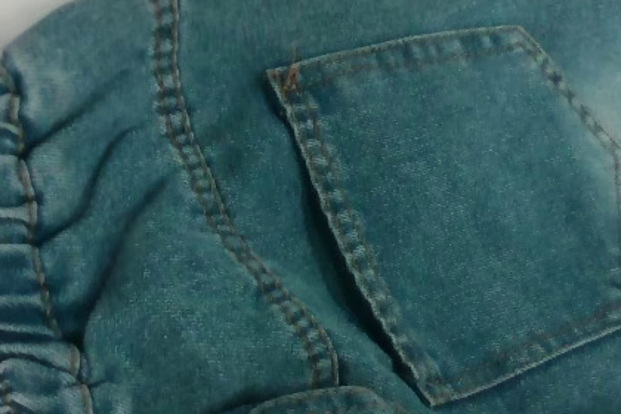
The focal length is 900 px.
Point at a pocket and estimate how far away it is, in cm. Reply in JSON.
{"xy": [472, 187], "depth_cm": 30.4}
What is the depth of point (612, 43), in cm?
35.3
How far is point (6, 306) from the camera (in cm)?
22.4
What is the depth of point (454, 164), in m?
0.30
